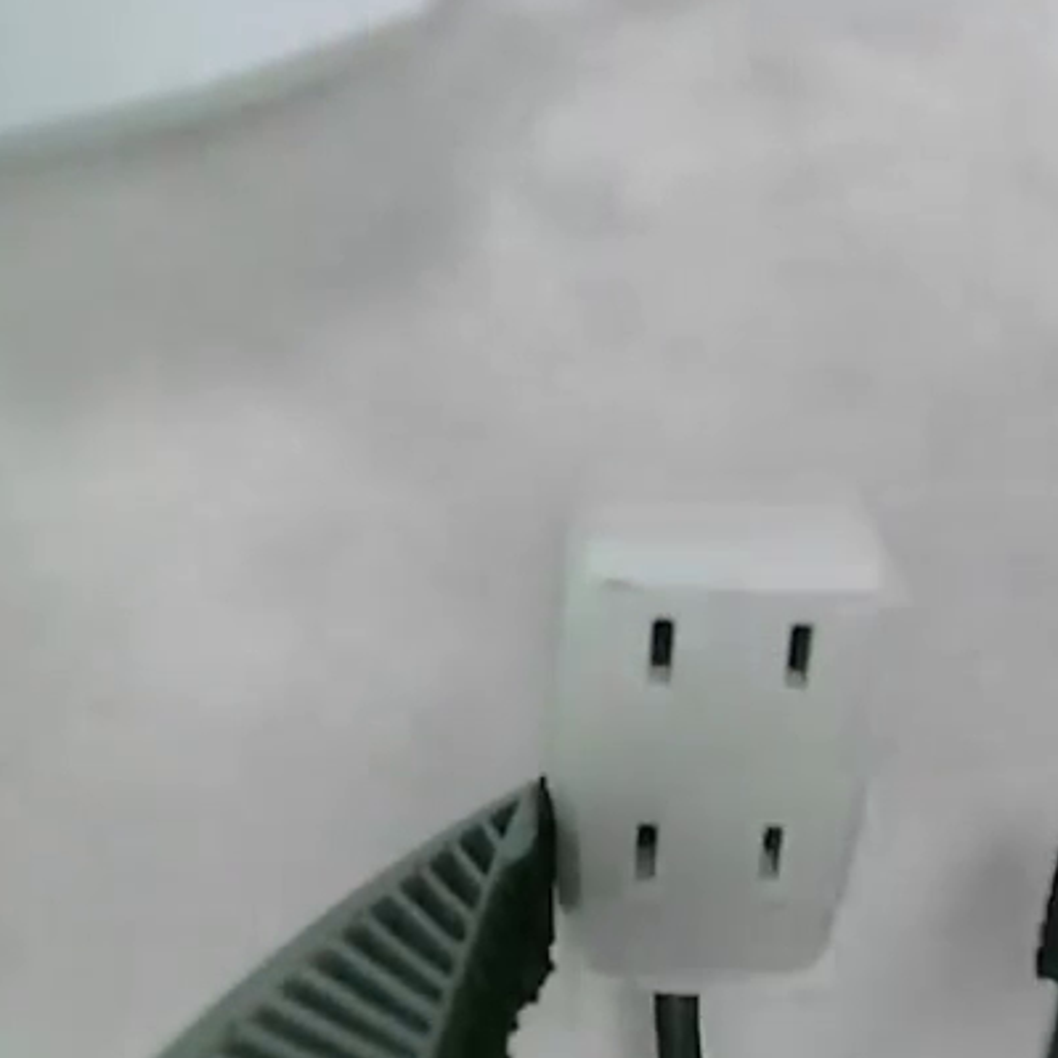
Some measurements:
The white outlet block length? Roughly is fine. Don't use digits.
Five centimetres
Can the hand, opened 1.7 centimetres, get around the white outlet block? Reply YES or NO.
NO
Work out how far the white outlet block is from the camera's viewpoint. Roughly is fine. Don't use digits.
Eleven centimetres
